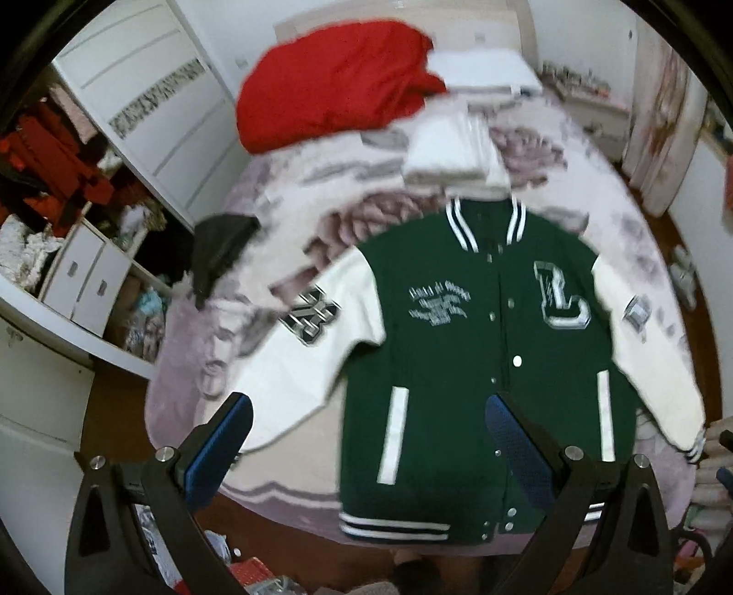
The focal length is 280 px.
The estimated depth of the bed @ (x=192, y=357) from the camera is 65.1 centimeters.
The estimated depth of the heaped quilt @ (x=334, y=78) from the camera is 79.1 centimeters.
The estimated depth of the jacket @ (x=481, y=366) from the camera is 42.3 centimeters.
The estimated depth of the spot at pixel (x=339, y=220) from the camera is 68.2 centimeters.
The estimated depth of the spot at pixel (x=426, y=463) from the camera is 37.9 centimeters.
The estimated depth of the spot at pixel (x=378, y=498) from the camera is 36.9 centimeters.
